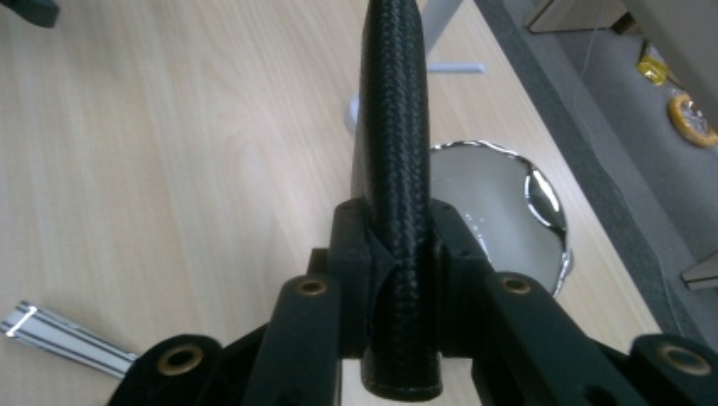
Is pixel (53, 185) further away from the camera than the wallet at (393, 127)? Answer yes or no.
yes
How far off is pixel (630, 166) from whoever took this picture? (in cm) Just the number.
150.6
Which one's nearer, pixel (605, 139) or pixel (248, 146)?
pixel (248, 146)
